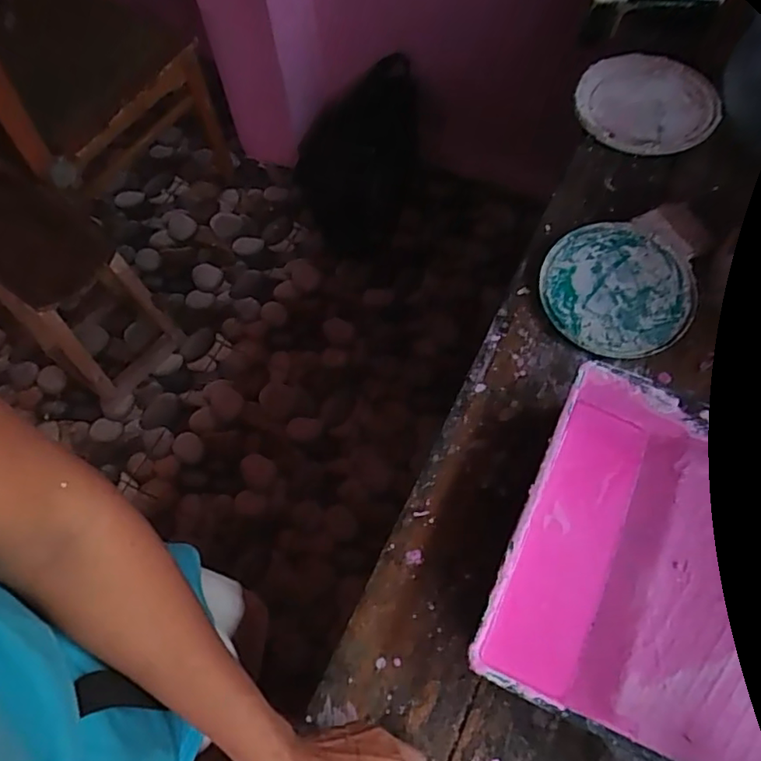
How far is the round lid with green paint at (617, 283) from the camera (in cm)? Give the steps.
Opposite edges: (537, 291), (697, 291)
Physical span: about 17.2 cm
Span in the image = 697 - 537 = 160 px
Focal length: about 570 px
Depth = focal length * physical span / span in the image = 570 * 17.2 / 160 = 61.3 cm
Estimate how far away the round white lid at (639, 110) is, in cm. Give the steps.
Opposite edges: (574, 104), (721, 104)
Physical span: about 19.3 cm
Span in the image = 721 - 574 = 147 px
Depth = focal length * physical span / span in the image = 570 * 19.3 / 147 = 74.8 cm
